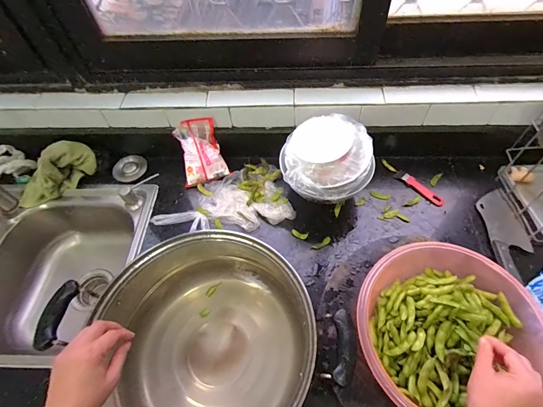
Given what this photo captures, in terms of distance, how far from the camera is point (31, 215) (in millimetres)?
794

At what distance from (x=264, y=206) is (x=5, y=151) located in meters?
0.695

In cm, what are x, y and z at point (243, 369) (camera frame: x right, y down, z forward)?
(-4.5, 27.9, 52.5)

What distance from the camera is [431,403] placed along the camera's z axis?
44.0 centimetres

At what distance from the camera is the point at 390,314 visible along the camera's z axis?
19.65 inches

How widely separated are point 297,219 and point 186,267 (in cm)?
26.3

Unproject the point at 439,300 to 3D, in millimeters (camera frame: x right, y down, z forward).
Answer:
(260, 149, 468)

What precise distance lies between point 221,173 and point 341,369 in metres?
0.541

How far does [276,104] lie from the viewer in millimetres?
707

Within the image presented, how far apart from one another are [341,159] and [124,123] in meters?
0.532

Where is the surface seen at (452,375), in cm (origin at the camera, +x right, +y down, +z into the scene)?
(27.3, 25.8, 45.5)

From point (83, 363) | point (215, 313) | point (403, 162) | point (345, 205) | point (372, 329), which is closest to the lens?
point (83, 363)

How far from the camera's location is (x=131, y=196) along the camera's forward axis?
76.0 cm

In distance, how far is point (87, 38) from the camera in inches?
27.51

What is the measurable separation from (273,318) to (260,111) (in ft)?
1.605

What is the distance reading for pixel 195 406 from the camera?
0.503 m

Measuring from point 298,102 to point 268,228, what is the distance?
295 mm

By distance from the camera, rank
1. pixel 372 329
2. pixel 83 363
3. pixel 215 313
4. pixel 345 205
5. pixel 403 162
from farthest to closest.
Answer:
pixel 403 162, pixel 345 205, pixel 215 313, pixel 372 329, pixel 83 363

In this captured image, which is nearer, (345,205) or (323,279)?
(323,279)

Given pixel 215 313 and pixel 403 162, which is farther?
pixel 403 162

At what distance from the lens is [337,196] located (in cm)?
61.2

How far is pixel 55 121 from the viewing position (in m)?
0.828

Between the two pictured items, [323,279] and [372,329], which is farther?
[323,279]
